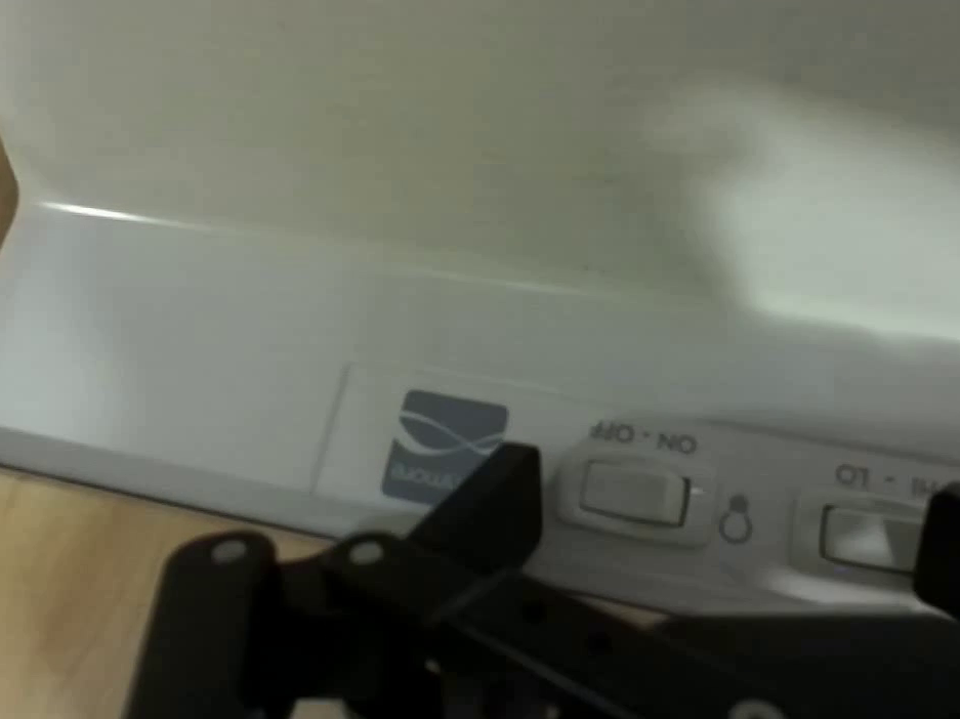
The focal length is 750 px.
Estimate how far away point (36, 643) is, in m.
0.143
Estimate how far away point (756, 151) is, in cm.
12.5
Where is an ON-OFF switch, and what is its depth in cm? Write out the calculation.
Location: (637, 493)
Edge pixels: (584, 484), (686, 501)
Size in the image = sqrt((686 - 584)**2 + (501 - 484)**2) = 103 px
Actual size ~ 2.0 cm
Depth = focal length * actual size / size in the image = 750 * 2.0 / 103 = 14.6 cm
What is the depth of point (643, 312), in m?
0.157
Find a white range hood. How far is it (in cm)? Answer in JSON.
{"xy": [783, 221], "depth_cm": 13.5}
